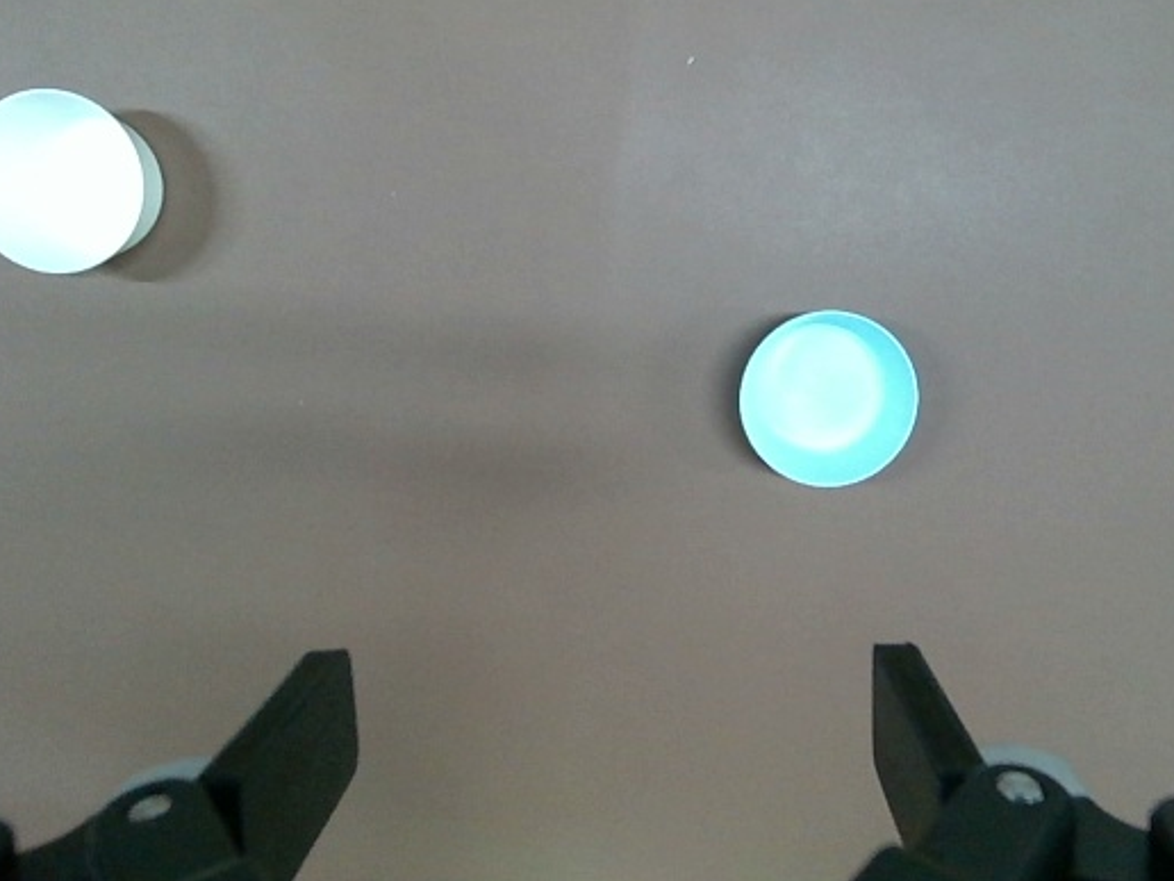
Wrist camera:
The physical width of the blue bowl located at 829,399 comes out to 12.4 cm.
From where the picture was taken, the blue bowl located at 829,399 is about 62.6 cm away.
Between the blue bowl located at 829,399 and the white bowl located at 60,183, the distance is 55.2 cm.
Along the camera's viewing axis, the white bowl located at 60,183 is 59.7 cm out.
